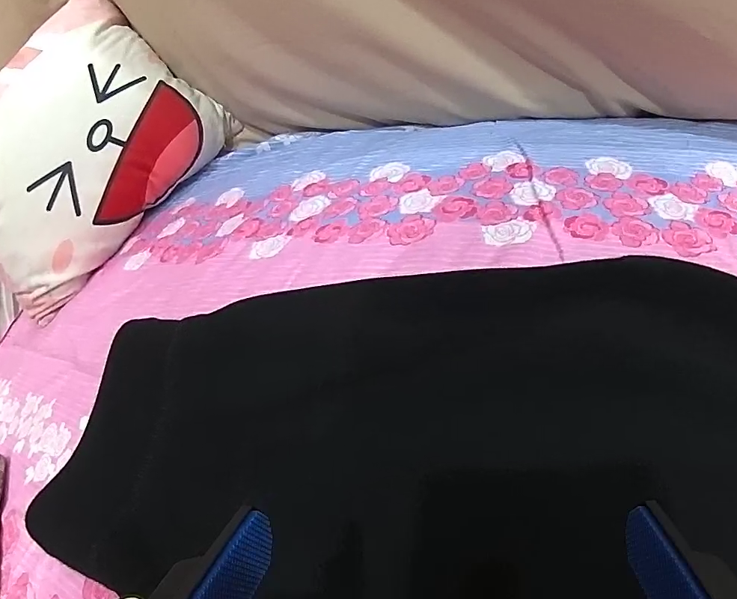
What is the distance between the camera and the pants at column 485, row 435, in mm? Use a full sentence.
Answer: The camera sees the pants at column 485, row 435 at a depth of 173 mm.
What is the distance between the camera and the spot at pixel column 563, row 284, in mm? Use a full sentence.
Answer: The camera is separated from the spot at pixel column 563, row 284 by 206 mm.
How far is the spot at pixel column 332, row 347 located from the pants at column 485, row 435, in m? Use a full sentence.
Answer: A string stretched from the spot at pixel column 332, row 347 to the pants at column 485, row 435 would measure 0.089 m.
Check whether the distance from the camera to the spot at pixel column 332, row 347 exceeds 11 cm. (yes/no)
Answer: yes
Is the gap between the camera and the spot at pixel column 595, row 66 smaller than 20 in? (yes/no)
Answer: yes
